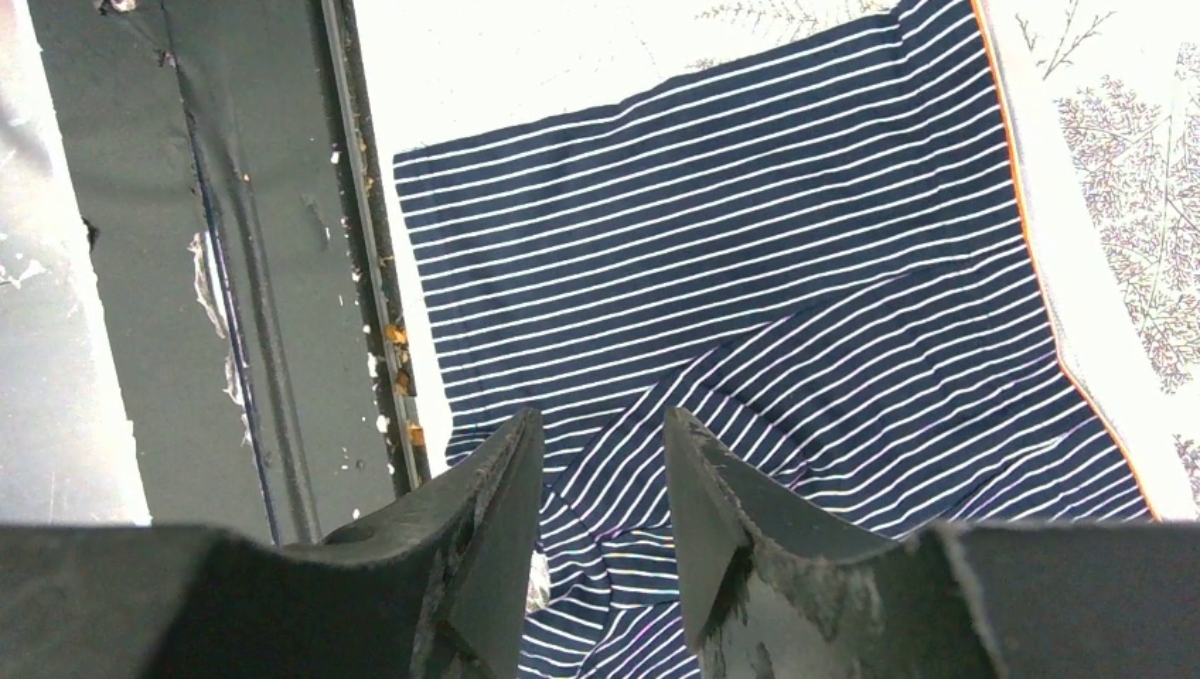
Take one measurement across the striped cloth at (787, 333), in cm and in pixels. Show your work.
True size ~ 24.2 cm
Edges: (449, 448), (1027, 253)
Apparent size = sqrt((1027 - 449)**2 + (448 - 253)**2) = 610 px
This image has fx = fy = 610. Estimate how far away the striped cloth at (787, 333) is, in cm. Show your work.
Depth = focal length * true size / apparent size = 610 * 24.2 / 610 = 24.2 cm
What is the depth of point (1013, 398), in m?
0.234
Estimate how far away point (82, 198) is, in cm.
26.3
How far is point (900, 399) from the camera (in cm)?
23.7
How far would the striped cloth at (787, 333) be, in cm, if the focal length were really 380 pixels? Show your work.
Depth = focal length * true size / apparent size = 380 * 24.2 / 610 = 15.1 cm
